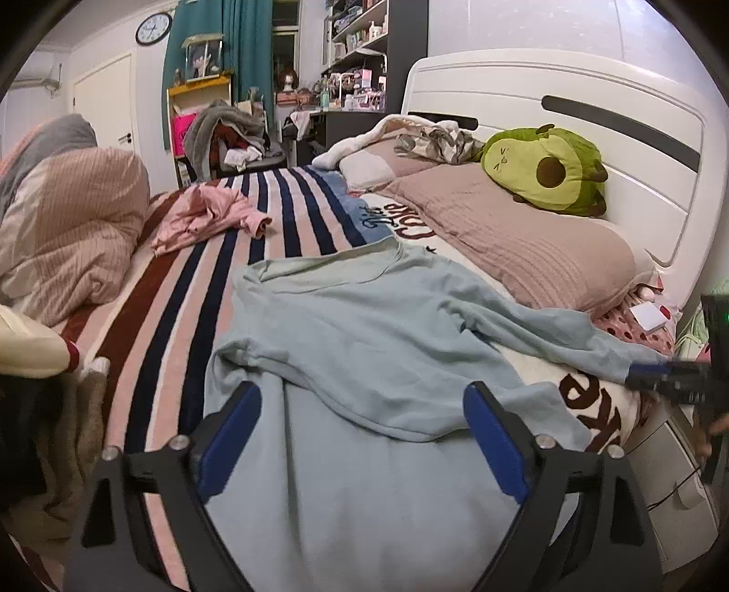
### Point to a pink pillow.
[524, 246]

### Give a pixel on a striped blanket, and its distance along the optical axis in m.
[192, 292], 0.40 m

